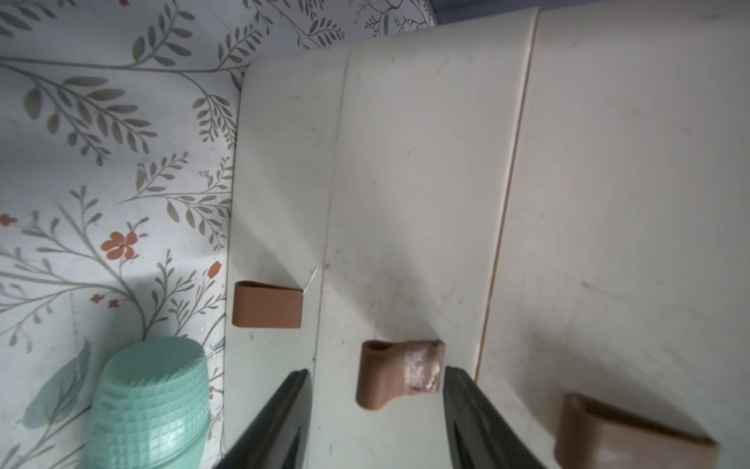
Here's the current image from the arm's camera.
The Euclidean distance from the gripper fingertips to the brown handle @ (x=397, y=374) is 0.9cm.
